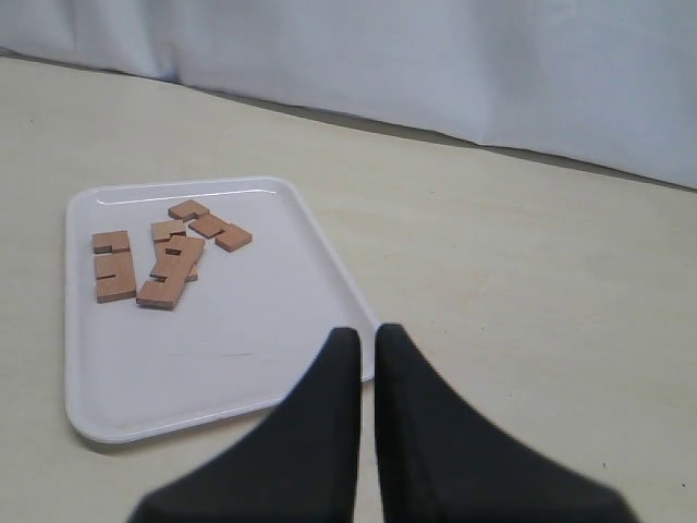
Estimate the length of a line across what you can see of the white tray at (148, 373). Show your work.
Actual span: about 20.0 cm
Edges: (65, 318), (363, 297)
Span in pixels = sqrt((363 - 65)^2 + (318 - 297)^2) = 299 px
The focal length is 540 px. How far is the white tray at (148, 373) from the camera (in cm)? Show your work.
Distance = focal length * actual span / span in pixels = 540 * 20.0 / 299 = 36.1 cm
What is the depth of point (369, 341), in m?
0.370
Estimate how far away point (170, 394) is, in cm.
31.8
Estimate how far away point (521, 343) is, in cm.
39.6
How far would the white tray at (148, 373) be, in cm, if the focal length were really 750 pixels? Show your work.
Distance = focal length * actual span / span in pixels = 750 * 20.0 / 299 = 50.2 cm
